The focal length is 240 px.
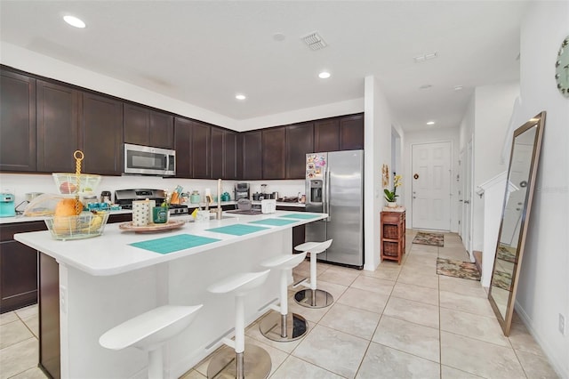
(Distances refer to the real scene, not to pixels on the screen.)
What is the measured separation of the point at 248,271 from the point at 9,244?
2403 mm

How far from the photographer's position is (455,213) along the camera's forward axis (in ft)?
20.3

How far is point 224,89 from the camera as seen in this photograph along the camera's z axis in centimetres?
387

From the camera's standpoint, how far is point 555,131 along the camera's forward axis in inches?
67.7

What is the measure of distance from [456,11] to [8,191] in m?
4.89

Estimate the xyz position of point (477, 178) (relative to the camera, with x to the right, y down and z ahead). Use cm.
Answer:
(305, -18, 384)

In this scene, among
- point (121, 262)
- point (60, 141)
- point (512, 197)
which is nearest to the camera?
point (121, 262)

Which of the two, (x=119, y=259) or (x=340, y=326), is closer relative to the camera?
(x=119, y=259)

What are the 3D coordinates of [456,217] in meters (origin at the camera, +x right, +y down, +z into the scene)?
(4.33, 0.71, 6.13)

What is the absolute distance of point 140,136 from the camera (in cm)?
356

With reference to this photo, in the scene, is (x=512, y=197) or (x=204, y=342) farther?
(x=512, y=197)

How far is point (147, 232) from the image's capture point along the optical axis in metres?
1.58

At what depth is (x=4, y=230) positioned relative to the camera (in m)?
2.36

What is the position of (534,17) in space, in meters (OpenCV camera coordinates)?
(2.09, -1.44, 2.03)

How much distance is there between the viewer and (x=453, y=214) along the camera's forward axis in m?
6.23

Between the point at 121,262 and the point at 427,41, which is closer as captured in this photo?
the point at 121,262

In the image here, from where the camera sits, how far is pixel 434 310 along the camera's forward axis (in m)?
2.40

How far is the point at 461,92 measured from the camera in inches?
159

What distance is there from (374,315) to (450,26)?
2.88 metres

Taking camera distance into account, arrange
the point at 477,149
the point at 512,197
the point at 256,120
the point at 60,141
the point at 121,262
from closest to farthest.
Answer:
the point at 121,262, the point at 512,197, the point at 60,141, the point at 477,149, the point at 256,120

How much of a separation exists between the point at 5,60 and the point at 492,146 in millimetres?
6296

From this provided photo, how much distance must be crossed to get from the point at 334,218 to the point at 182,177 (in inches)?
104

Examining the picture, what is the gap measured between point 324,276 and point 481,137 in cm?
321
